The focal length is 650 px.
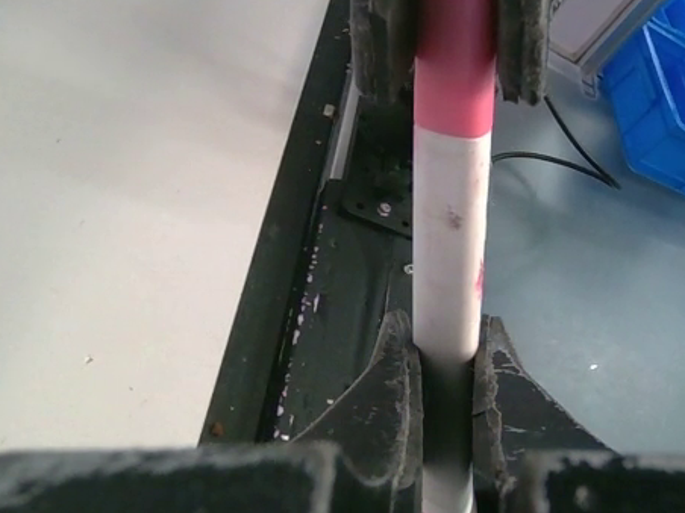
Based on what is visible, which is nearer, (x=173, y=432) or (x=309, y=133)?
(x=173, y=432)

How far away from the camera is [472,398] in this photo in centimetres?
9.2

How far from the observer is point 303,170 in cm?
53.5

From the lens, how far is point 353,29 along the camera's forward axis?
3.41 inches

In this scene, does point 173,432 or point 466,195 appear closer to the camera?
point 466,195

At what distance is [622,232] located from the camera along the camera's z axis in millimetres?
667

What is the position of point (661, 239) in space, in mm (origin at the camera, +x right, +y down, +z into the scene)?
(363, -19, 693)

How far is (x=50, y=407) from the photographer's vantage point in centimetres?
37.3

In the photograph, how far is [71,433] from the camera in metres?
0.369

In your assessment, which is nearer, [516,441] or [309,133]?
[516,441]

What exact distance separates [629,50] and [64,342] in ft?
2.295

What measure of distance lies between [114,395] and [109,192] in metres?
0.138

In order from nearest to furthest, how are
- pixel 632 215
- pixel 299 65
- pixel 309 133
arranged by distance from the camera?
1. pixel 309 133
2. pixel 299 65
3. pixel 632 215

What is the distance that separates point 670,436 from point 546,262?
7.56 inches

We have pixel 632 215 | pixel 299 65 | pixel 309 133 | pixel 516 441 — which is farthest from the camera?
pixel 632 215

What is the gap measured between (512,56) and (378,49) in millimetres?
18

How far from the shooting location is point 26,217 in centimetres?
42.3

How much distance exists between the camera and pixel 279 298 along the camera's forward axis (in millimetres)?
473

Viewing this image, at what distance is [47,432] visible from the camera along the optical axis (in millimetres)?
365

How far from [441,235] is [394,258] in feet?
1.368

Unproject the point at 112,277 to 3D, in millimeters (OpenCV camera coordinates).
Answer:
(-135, 13, 423)

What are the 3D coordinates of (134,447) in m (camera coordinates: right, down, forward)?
(-0.110, 0.103, 0.377)

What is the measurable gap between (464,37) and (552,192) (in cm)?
60.3
